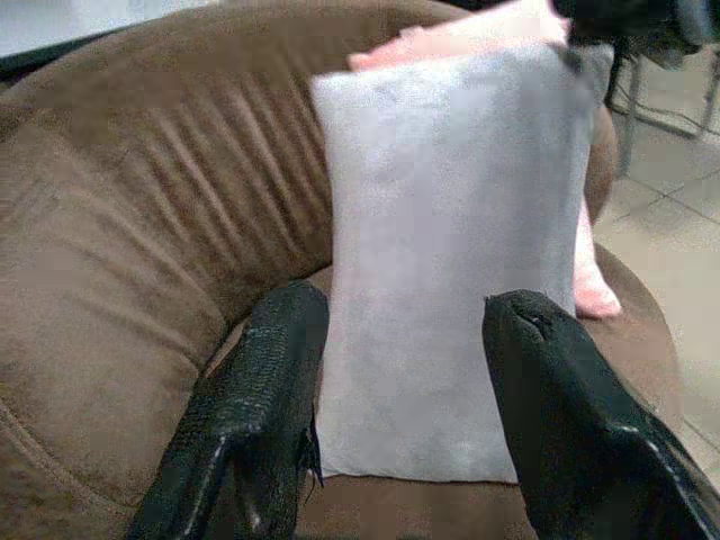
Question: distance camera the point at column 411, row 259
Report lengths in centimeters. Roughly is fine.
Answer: About 42 cm

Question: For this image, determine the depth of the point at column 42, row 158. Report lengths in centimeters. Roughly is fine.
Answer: About 49 cm

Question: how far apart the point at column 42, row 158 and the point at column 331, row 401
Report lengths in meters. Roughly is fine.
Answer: About 0.41 m

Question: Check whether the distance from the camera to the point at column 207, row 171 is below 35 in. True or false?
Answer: True

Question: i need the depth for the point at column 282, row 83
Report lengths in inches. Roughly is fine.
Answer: About 25 in

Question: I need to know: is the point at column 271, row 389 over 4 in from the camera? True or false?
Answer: False

